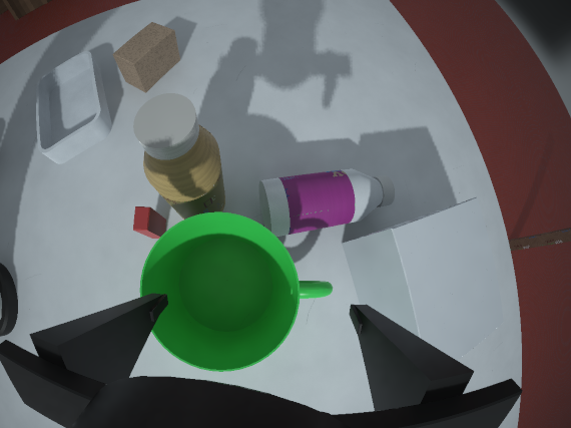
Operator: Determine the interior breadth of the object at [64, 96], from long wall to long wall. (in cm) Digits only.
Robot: 8
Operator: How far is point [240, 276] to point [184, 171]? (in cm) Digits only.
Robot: 13
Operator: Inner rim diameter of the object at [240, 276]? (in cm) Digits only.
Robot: 9
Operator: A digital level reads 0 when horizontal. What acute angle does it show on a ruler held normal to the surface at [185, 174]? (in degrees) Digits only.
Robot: 21
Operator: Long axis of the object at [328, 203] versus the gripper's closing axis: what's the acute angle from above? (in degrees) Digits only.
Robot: 14
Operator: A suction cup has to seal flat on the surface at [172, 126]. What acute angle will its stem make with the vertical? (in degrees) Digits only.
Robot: 0
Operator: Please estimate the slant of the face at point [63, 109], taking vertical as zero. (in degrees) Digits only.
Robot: 90
